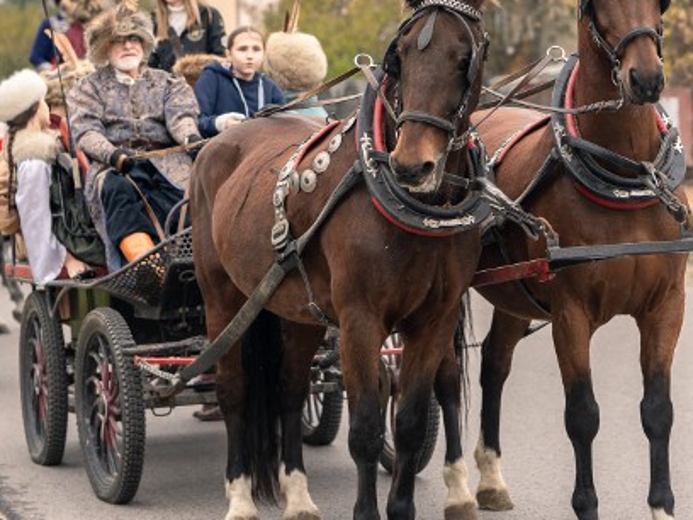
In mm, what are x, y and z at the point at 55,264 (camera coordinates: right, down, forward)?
(-1564, 23, 9668)

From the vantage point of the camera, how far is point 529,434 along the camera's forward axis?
33.1 feet

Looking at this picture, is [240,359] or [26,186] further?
[26,186]

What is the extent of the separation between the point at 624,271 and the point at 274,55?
312 cm

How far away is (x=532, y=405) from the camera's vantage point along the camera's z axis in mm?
11065

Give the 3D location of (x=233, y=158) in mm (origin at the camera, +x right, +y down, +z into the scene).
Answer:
(-515, -461, 8225)

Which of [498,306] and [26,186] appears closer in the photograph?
[498,306]

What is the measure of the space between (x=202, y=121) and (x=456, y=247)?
2.88m

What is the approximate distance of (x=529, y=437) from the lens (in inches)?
393

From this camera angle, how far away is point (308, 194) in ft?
23.5

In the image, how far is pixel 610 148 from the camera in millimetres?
7045

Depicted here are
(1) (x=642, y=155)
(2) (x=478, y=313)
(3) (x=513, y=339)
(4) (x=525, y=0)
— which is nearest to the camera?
(1) (x=642, y=155)

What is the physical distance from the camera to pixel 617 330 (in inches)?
557

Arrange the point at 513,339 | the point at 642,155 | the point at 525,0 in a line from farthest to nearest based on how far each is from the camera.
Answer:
1. the point at 525,0
2. the point at 513,339
3. the point at 642,155

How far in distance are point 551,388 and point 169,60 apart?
3.23 metres

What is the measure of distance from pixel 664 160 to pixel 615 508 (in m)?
1.79

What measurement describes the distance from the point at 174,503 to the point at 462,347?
1566 millimetres

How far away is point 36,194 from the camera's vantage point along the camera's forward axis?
9.80m

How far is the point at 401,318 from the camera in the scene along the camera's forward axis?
6.88 metres

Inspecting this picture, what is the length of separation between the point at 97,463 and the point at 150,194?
1.41m

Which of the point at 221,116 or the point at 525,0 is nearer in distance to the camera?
the point at 221,116

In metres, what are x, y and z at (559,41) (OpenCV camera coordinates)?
(4.80, -4.92, 40.74)

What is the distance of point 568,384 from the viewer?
720 centimetres
